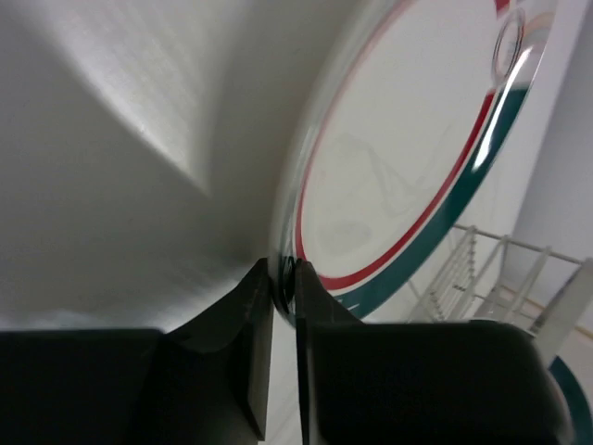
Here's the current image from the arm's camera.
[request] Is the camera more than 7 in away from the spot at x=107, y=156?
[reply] No
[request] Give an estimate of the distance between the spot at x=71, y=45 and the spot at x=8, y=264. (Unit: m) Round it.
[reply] 0.05 m
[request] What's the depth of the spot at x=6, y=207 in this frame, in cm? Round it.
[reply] 8 cm
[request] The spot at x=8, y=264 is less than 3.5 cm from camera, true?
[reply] No
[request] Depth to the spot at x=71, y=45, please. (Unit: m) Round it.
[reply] 0.07 m
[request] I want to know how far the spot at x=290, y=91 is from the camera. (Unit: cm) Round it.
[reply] 12 cm
